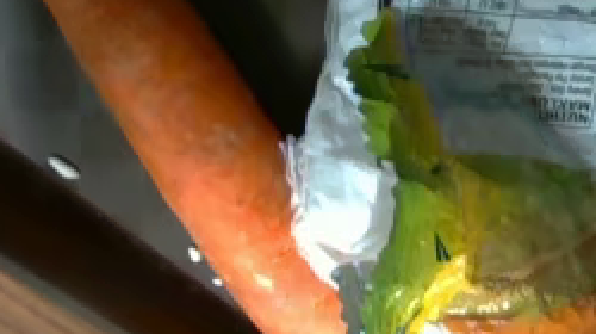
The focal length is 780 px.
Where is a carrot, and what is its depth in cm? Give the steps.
Pixel: (199, 130)
Edges: (155, 181), (260, 110)
Size in pixels = √((260 - 155)² + (181 - 110)²) = 127 px
Actual size ≈ 2.1 cm
Distance = focal length × actual size / size in pixels = 780 × 2.1 / 127 = 12.9 cm
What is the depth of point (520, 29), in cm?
12.8
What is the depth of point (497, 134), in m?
0.127
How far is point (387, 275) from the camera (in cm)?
11.0
